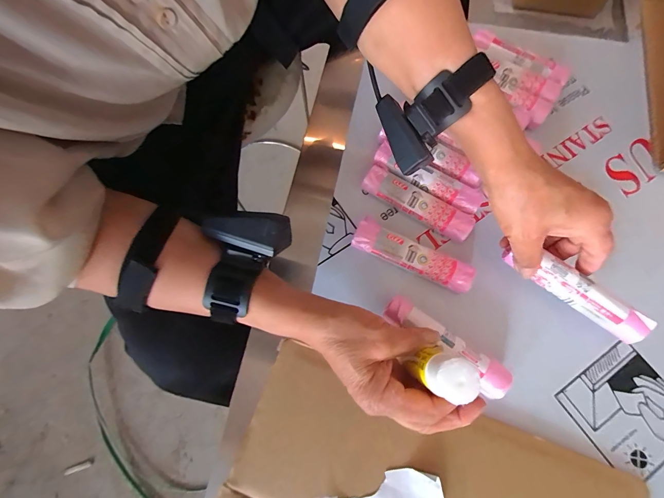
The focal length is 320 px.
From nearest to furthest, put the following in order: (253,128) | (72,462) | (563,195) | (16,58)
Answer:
(16,58), (563,195), (253,128), (72,462)

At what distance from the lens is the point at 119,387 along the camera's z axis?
0.714 metres

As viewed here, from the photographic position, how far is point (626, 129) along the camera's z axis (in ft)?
1.235

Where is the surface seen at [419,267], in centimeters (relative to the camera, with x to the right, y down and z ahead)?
(8.6, 1.8, 30.8)

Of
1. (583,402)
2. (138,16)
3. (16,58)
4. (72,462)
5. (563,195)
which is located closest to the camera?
(16,58)

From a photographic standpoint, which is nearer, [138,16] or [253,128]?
[138,16]

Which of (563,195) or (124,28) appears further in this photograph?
(563,195)

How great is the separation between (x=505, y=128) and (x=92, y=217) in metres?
0.304

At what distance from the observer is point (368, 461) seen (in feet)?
0.905

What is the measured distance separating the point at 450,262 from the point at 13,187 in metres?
0.324

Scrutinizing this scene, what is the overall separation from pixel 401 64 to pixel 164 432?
0.815 m

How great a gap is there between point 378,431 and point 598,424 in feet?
0.647

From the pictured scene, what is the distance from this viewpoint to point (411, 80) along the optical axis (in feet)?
0.829

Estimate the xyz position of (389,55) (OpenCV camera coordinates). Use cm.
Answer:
(4.6, -15.3, 25.1)

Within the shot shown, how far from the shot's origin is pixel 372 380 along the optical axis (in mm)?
225

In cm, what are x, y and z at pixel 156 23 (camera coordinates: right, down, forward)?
(-10.7, -13.8, 19.4)

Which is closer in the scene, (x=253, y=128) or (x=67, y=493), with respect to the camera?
(x=253, y=128)

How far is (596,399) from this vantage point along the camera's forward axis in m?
0.290

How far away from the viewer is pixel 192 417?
71.2 centimetres

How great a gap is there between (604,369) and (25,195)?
470 millimetres

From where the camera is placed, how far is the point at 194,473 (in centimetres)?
68.0

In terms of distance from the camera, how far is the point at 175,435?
2.261ft

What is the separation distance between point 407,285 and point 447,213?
84 millimetres
